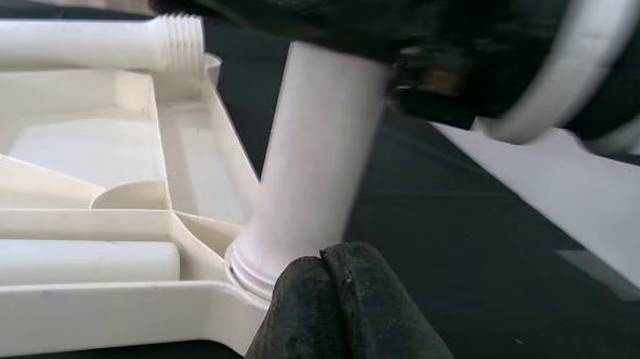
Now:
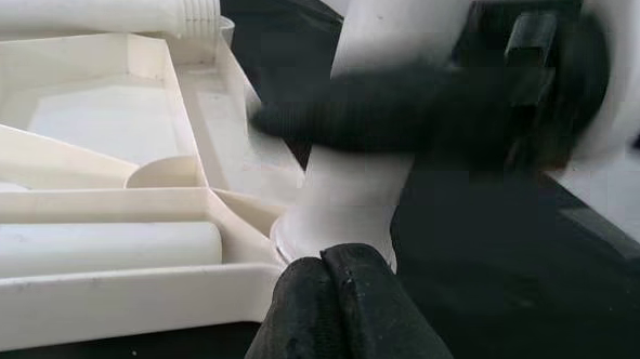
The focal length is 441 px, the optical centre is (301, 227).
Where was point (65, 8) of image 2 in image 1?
[57, 44]
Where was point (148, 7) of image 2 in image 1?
[136, 45]
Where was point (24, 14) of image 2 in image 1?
[17, 50]
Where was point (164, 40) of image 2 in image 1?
[149, 76]
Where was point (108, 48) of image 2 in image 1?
[96, 82]
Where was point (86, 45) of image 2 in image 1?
[74, 79]
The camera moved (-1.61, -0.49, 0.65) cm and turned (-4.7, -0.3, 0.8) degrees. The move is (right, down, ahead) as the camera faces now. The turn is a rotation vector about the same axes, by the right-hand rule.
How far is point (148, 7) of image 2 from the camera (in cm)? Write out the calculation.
In image 1: (136, 45)
Lens distortion: small
Corrected for the turn = (136, 45) rotated by (4.7, 0.3, -0.8) degrees = (129, 4)
Shift in x = 129 − 148 = -19 px
Pixels from centre = 129 − 301 = -172 px
Depth = (focal length × move right − pixels from centre × move ahead) ÷ shift = (441 × (-1.61) − (-172) × 0.65) ÷ (-19) = (-710.01 − (-111.8)) ÷ (-19) = -598.21 ÷ (-19) = 31.5 cm
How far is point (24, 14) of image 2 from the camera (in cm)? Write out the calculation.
In image 1: (17, 50)
Lens distortion: small
Corrected for the turn = (17, 50) rotated by (4.7, 0.3, -0.8) degrees = (7, 11)
Shift in x = 7 − 24 = -17 px
Pixels from centre = 7 − 301 = -294 px
Depth = (focal length × move right − pixels from centre × move ahead) ÷ shift = (441 × (-1.61) − (-294) × 0.65) ÷ (-17) = (-710.01 − (-191.1)) ÷ (-17) = -518.91 ÷ (-17) = 30.5 cm
